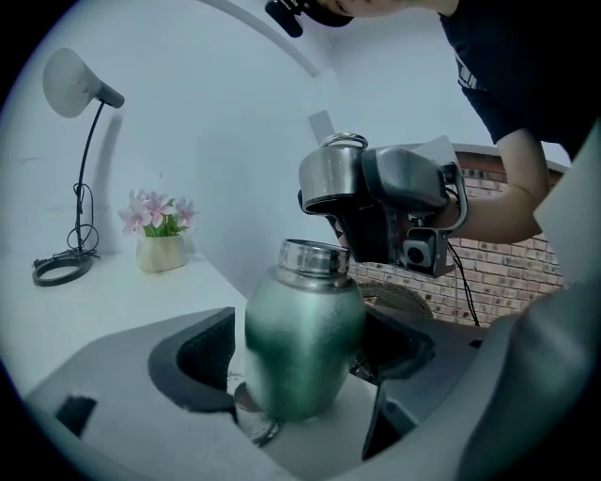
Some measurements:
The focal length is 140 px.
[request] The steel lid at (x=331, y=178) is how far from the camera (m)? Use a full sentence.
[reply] Looking through the camera, the steel lid at (x=331, y=178) is about 0.075 meters away.
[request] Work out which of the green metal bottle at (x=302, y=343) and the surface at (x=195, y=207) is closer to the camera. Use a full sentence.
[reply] Weighing the green metal bottle at (x=302, y=343) against the surface at (x=195, y=207) for camera distance, the nearer is the green metal bottle at (x=302, y=343).
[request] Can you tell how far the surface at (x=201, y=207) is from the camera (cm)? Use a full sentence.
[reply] Looking through the camera, the surface at (x=201, y=207) is about 44.8 centimeters away.
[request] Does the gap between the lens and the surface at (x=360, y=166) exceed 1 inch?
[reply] Yes
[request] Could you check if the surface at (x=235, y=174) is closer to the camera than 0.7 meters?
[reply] Yes
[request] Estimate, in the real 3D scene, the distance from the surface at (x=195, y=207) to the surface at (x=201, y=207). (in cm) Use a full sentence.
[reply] The distance separating the surface at (x=195, y=207) and the surface at (x=201, y=207) is roughly 2.0 centimeters.
